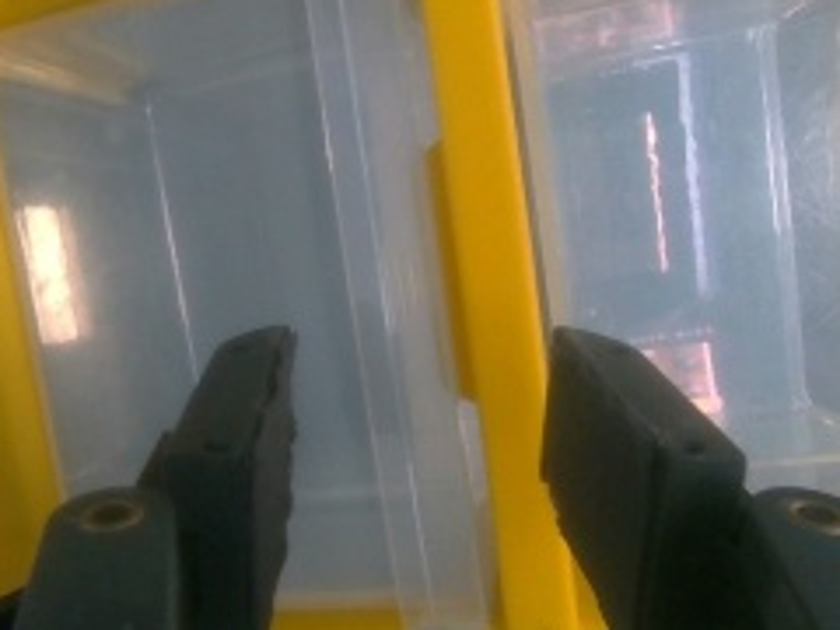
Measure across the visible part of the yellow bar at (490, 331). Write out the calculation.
Actual size ≈ 1.1 cm
Edges: (466, 335), (535, 326)
Apparent size = sqrt((535 - 466)^2 + (335 - 326)^2) = 70 px
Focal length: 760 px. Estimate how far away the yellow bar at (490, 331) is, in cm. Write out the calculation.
Distance from the camera = focal length * actual size / apparent size = 760 * 1.1 / 70 = 11.9 cm
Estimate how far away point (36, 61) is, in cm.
14.0
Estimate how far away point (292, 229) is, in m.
0.14
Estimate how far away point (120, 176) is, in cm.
14.1
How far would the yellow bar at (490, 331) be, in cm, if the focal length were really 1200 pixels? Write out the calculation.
Distance from the camera = focal length * actual size / apparent size = 1200 * 1.1 / 70 = 18.9 cm
